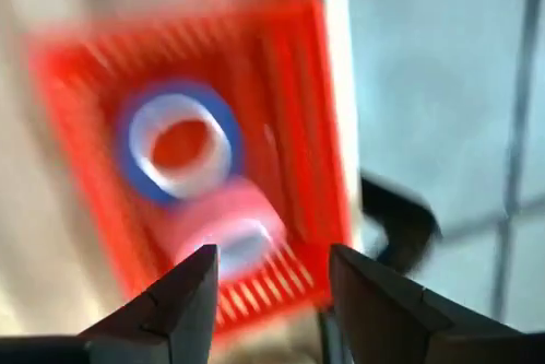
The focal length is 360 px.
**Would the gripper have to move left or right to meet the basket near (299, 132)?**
right

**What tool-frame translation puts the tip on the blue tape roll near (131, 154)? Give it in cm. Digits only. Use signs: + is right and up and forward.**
[-6.1, +1.8, +5.8]

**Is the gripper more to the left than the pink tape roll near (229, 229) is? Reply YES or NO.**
NO

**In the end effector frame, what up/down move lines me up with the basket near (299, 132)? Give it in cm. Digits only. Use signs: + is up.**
+2.5

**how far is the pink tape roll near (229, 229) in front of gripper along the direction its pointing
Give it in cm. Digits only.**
5.7

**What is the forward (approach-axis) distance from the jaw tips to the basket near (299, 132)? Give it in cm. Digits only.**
7.7

